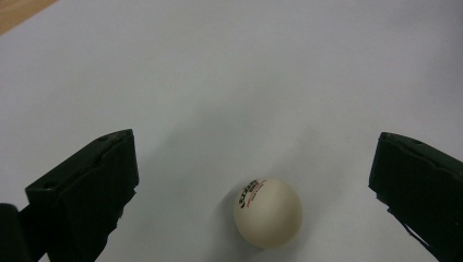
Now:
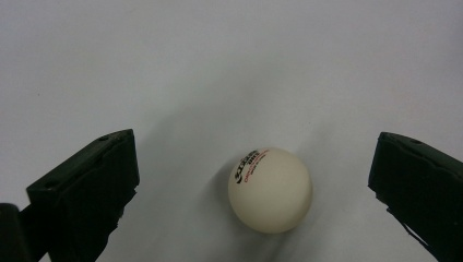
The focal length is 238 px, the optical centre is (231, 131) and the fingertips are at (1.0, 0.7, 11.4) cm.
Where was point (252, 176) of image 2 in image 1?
[253, 202]
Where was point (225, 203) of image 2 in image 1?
[231, 226]
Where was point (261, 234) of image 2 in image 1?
[262, 250]
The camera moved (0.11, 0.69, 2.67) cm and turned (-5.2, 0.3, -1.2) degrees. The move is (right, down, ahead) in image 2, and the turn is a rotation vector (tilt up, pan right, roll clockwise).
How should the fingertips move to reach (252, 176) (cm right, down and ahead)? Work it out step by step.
Same point in image 1: (253, 202)
Lens distortion: small
With the camera's turn undone = (253, 202) rotated by (5.2, -0.3, 1.2) degrees = (250, 179)
Disparity in y = 179 - 176 = 3 px, too small to triangulate
Estimated depth ≈ 10.1 cm
Right of the camera = (x - centre x) × depth / focal length = (252 - 231) × 10.1 / 238 = 0.9 cm
Down from the camera = (y - centre y) × depth / focal length = (176 - 131) × 10.1 / 238 = 1.9 cm
From the fingertips = (right, down, depth) - fingertips = (0.9, 1.9, 10.1) - (1.0, 0.7, 11.4) = (-0.1, 1.2, -1.3) cm
Would closing now pinch that exact spot? yes
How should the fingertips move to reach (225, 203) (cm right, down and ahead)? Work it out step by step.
Same point in image 1: (231, 226)
Lens distortion: small
With the camera's turn undone = (231, 226) rotated by (5.2, -0.3, 1.2) degrees = (228, 202)
Disparity in x = 228 - 225 = 3 px, too small to triangulate
Estimated depth ≈ 13.2 cm
Right of the camera = (x - centre x) × depth / focal length = (225 - 231) × 13.2 / 238 = -0.3 cm
Down from the camera = (y - centre y) × depth / focal length = (203 - 131) × 13.2 / 238 = 4.0 cm
From the fingertips = (right, down, depth) - fingertips = (-0.3, 4.0, 13.2) - (1.0, 0.7, 11.4) = (-1.3, 3.3, 1.8) cm
Would closing now pinch that exact spot? no
